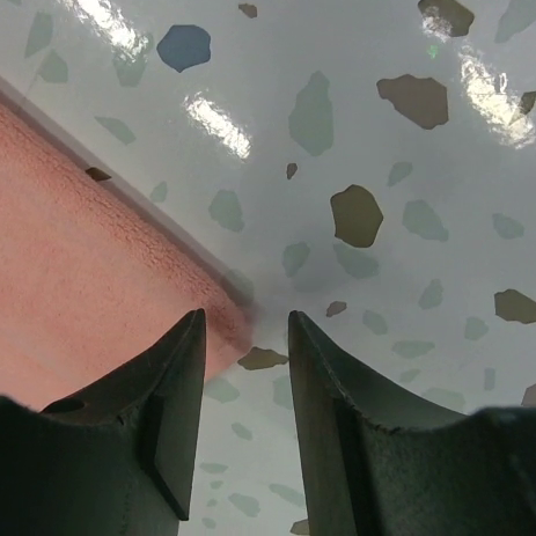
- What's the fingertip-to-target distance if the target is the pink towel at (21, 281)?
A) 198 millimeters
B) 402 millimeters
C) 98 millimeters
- C
